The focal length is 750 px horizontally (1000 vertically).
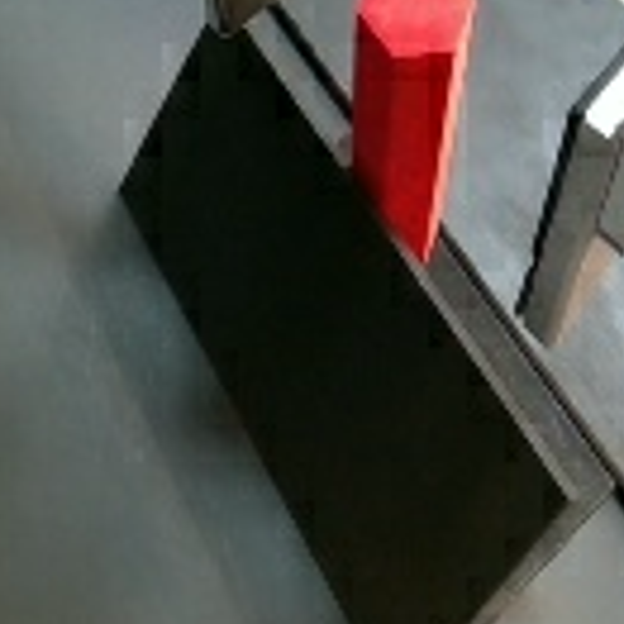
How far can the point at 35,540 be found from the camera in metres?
0.116

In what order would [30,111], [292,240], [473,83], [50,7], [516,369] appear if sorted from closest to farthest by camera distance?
[292,240] → [30,111] → [516,369] → [50,7] → [473,83]

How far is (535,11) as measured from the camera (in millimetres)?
466

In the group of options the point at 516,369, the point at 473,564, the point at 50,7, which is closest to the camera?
the point at 473,564

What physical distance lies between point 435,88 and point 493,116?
12.10 inches

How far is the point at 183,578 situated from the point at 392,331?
5.5 centimetres

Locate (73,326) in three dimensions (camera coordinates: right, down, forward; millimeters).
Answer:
(-48, 2, 153)

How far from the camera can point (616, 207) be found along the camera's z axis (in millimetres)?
103

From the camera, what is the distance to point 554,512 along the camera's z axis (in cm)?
13.5

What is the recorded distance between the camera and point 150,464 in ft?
0.473

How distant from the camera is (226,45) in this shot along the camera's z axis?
0.179 m

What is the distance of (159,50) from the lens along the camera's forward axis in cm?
28.7

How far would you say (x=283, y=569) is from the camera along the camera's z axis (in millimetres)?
153

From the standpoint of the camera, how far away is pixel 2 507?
0.378ft

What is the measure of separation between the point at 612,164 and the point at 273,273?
0.086 meters

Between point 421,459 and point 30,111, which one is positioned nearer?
point 421,459

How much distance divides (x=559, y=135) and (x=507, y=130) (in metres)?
0.031

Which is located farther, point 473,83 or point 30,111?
point 473,83

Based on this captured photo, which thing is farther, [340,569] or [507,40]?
[507,40]

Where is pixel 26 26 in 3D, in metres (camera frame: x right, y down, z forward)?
(-0.084, -0.064, 0.220)

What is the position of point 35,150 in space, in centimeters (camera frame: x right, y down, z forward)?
(-6.7, -3.0, 18.3)

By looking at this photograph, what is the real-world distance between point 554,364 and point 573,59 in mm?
164

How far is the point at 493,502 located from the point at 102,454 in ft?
0.238
